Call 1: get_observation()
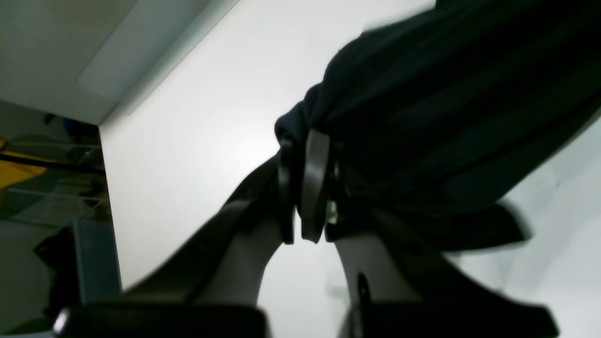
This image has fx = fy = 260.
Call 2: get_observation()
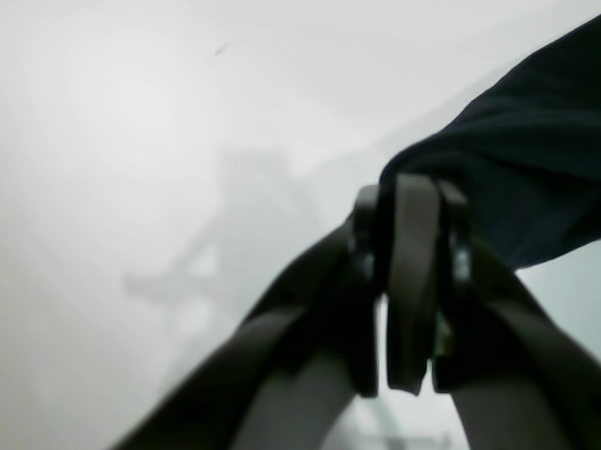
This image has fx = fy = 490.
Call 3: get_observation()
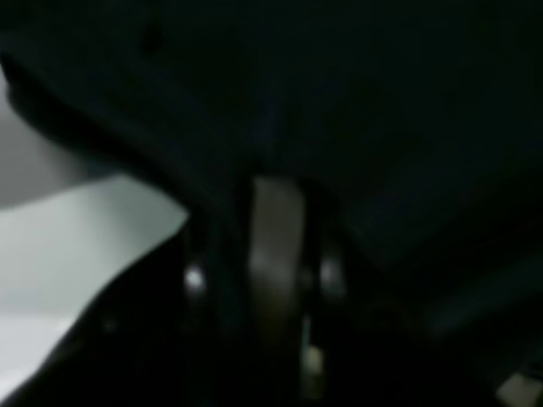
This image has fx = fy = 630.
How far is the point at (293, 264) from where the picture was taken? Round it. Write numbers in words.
ten centimetres
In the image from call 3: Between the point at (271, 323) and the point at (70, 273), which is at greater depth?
the point at (70, 273)
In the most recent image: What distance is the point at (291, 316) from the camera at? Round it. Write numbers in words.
ten centimetres
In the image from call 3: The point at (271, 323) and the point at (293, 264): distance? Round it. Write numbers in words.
one centimetre
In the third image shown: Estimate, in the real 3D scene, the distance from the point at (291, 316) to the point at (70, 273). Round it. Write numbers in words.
eleven centimetres
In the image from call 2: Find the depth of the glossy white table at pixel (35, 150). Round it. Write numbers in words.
thirty-nine centimetres
